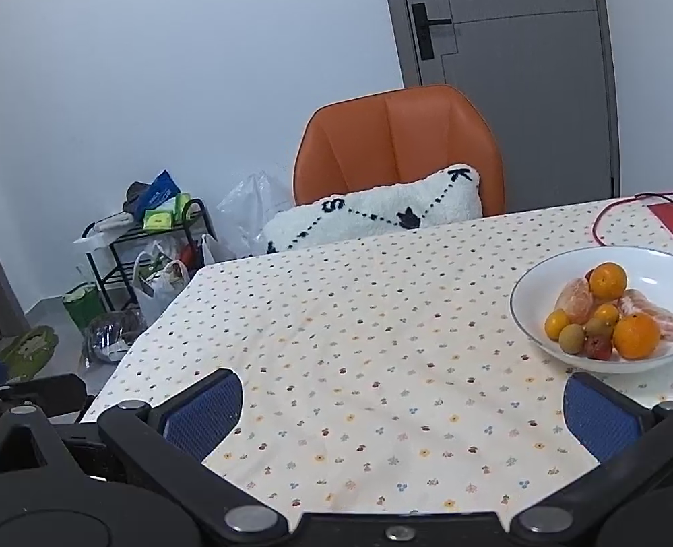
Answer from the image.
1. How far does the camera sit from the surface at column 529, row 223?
Roughly 692 millimetres.
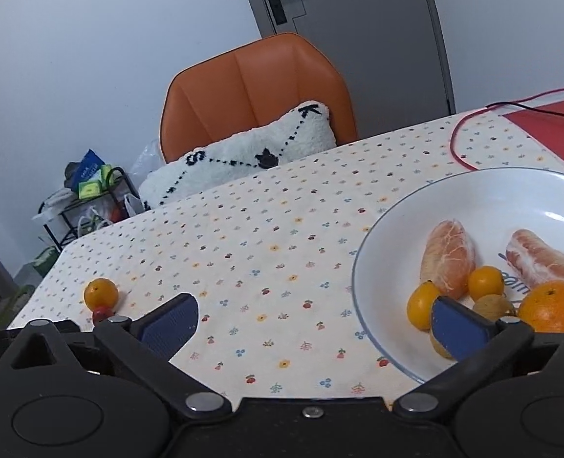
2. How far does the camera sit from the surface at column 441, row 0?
Roughly 1374 millimetres.
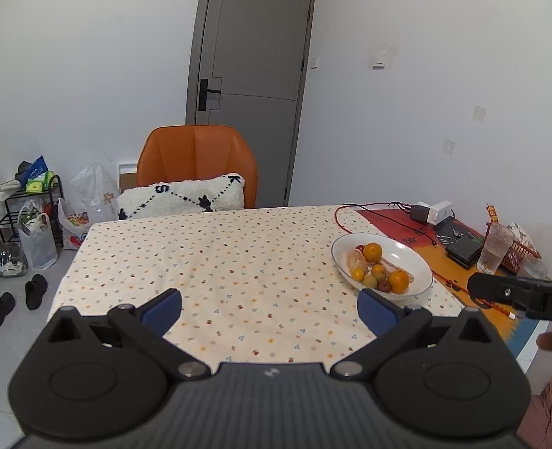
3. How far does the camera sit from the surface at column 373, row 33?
Roughly 1143 millimetres.
